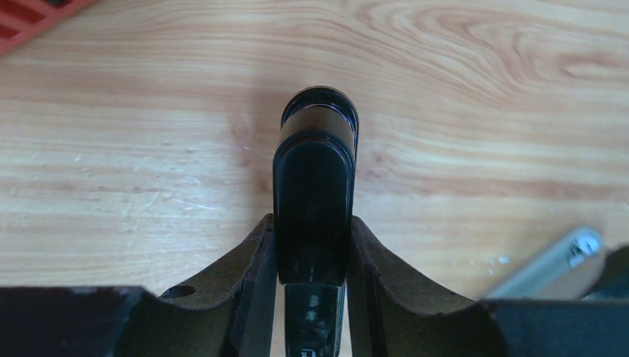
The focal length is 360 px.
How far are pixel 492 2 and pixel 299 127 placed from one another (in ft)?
0.692

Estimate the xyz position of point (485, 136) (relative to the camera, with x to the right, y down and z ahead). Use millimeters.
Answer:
(122, -30, 253)

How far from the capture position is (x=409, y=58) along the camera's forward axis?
0.239 m

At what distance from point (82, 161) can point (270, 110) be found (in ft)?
0.374

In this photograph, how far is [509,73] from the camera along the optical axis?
25.3 centimetres

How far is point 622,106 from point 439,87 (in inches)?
6.14

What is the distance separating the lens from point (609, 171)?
275 millimetres

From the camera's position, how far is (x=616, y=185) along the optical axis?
0.909 feet

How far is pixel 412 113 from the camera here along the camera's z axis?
0.242 meters

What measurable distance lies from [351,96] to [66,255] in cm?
19.9

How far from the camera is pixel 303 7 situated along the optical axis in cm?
22.4

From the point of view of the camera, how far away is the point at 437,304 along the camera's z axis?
0.212ft

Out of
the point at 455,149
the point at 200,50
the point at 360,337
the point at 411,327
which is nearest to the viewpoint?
the point at 411,327

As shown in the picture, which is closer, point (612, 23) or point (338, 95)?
point (338, 95)

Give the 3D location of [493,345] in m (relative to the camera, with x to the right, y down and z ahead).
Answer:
(0.017, 0.016, 0.034)

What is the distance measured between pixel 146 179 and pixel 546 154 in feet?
0.915

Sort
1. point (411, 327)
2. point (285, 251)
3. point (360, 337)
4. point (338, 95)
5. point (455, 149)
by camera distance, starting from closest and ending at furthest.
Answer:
1. point (411, 327)
2. point (360, 337)
3. point (285, 251)
4. point (338, 95)
5. point (455, 149)

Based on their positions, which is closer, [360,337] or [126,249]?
[360,337]

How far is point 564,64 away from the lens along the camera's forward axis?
26.0 cm

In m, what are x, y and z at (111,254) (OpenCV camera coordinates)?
(-0.123, 0.046, 0.214)

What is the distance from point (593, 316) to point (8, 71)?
266 mm

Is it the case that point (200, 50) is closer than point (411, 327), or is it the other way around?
point (411, 327)

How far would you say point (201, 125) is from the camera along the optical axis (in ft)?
0.715
